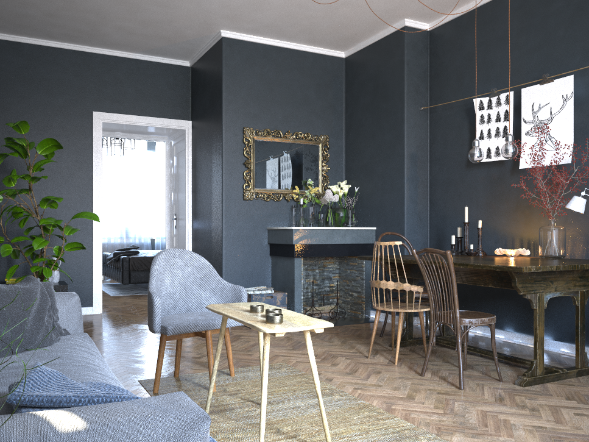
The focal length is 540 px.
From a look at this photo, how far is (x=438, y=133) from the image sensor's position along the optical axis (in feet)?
17.6

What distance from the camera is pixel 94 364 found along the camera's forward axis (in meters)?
2.14

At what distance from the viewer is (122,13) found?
5.18 metres

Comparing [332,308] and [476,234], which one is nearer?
[476,234]

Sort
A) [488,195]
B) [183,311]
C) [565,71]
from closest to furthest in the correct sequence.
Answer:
[183,311] < [565,71] < [488,195]

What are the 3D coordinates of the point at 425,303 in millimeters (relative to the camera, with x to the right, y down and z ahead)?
(1078, 677, 4434)

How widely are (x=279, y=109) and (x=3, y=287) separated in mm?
4157

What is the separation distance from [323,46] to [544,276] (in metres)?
3.81

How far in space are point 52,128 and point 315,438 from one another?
16.1 feet

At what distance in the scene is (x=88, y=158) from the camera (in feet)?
20.0

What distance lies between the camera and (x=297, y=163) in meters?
6.00

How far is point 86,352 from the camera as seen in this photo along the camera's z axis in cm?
235

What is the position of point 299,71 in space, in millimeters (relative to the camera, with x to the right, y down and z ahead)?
(54, -1669, 6059)

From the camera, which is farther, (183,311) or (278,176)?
(278,176)

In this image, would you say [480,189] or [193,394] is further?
[480,189]

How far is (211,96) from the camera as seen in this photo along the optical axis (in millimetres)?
5943

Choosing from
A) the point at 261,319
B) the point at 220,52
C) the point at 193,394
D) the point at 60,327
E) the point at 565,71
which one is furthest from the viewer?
the point at 220,52

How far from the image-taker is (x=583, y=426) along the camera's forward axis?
2520 mm

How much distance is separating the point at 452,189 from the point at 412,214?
0.45 meters

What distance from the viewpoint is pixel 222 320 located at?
2.61m

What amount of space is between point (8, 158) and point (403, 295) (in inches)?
171

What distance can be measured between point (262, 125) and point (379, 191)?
144cm

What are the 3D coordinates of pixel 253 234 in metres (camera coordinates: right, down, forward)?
(-0.44, 0.14, 5.76)
